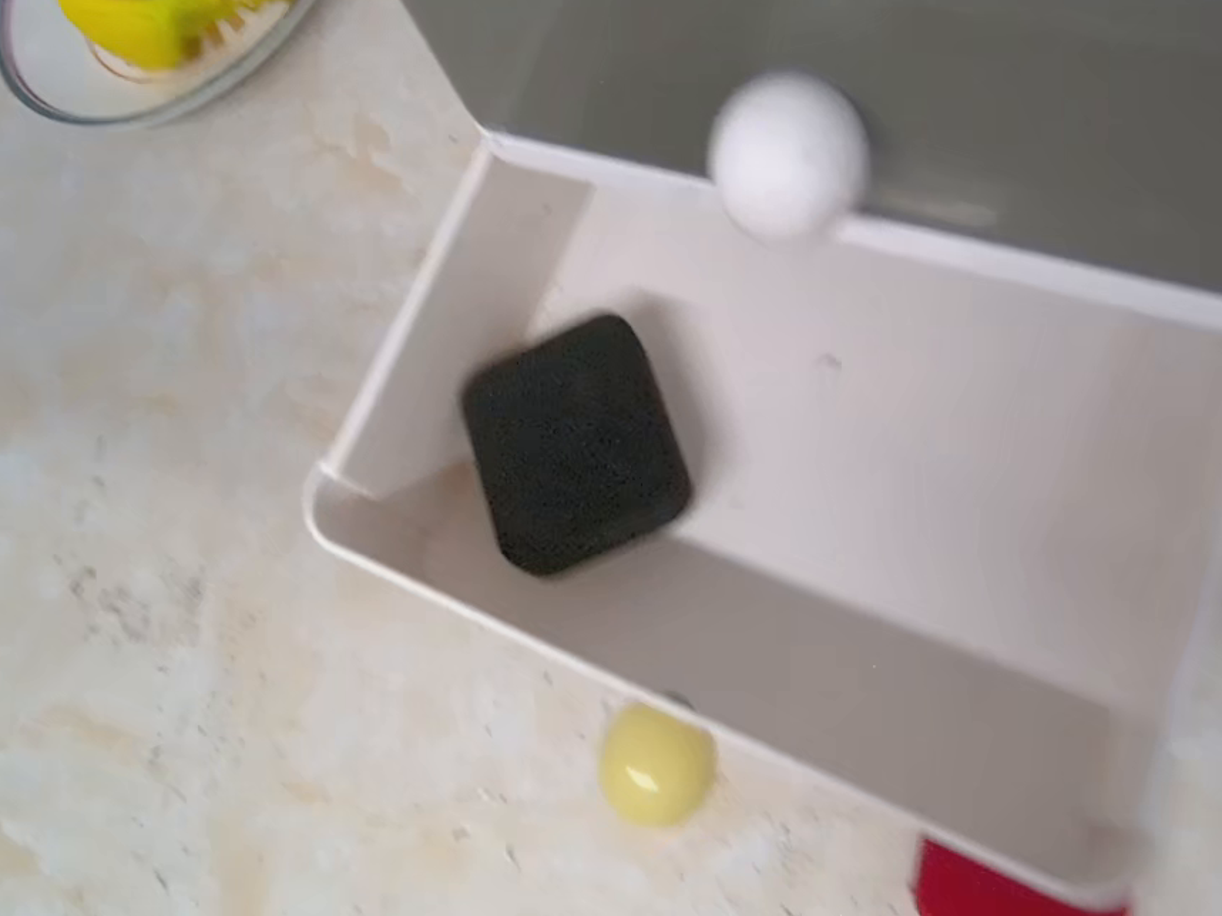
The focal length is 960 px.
A grasp on the white knob requires a jaw opening of about 29 mm.
From where the picture was taken, the white knob is about 170 mm away.
